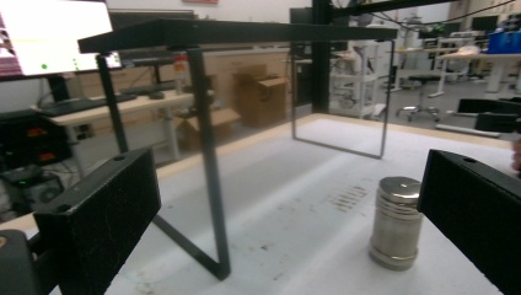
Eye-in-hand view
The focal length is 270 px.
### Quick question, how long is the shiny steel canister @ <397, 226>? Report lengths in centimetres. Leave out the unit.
8.4

